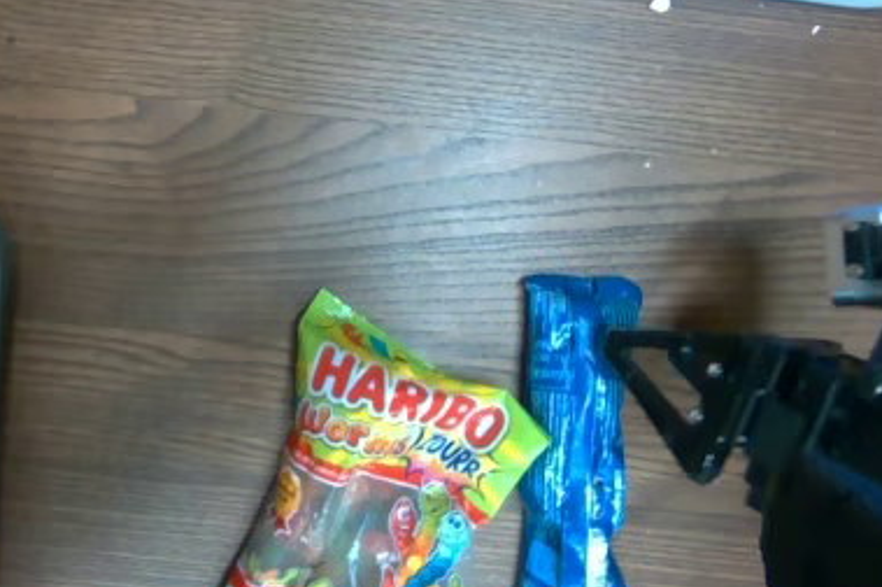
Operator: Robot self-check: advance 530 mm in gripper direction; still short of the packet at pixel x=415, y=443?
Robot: no
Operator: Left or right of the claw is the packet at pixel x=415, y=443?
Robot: right
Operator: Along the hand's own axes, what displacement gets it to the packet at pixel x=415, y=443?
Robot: right: 29 mm, then down: 190 mm, then forward: 218 mm
